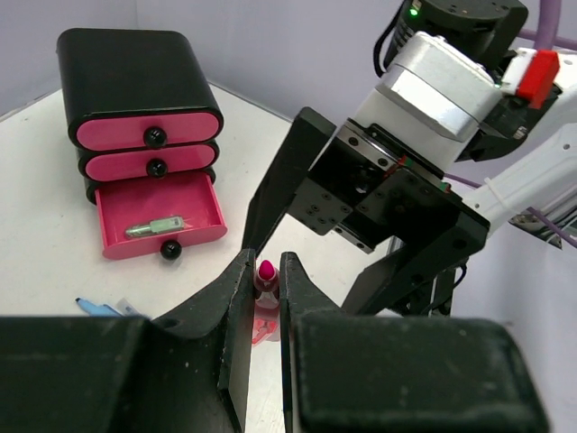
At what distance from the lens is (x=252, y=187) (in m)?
0.655

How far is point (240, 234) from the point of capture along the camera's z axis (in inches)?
23.16

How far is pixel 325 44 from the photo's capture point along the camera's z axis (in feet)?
2.305

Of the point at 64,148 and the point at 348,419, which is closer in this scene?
the point at 348,419

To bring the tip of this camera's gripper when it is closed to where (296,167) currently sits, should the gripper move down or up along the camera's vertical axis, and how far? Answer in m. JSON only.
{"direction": "up", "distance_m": 0.045}

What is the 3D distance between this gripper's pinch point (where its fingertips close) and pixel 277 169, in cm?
6.7

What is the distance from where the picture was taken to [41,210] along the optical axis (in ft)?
1.723

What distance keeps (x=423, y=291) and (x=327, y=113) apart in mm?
444

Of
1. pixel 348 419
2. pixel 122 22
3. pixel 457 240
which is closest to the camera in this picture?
pixel 348 419

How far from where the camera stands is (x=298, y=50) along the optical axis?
0.730 m

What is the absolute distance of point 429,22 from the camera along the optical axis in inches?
7.65

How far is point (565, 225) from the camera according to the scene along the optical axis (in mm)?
731

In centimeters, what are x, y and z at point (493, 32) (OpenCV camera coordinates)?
(11.6, -10.2, 19.1)

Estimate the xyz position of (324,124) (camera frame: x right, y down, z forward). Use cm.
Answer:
(2.2, -4.8, 18.0)

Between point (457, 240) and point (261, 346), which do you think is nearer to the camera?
point (457, 240)

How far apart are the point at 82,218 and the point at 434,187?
51.9 cm

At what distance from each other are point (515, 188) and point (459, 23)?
346 mm

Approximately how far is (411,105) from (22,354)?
0.525 feet

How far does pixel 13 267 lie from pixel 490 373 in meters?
0.580

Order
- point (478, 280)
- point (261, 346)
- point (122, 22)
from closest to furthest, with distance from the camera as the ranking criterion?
1. point (261, 346)
2. point (478, 280)
3. point (122, 22)

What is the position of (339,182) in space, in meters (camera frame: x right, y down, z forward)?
(0.036, -0.023, 0.222)

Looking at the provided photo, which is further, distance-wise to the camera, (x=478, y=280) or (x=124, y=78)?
(x=478, y=280)

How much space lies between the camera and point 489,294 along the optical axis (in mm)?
647

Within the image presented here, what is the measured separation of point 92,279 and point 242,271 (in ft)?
1.473

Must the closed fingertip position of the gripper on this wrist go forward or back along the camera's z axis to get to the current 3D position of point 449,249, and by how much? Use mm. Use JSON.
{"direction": "forward", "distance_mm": 39}

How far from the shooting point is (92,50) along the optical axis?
481 millimetres

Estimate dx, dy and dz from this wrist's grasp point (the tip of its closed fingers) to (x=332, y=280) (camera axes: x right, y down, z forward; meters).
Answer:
(0.088, 0.082, 0.432)
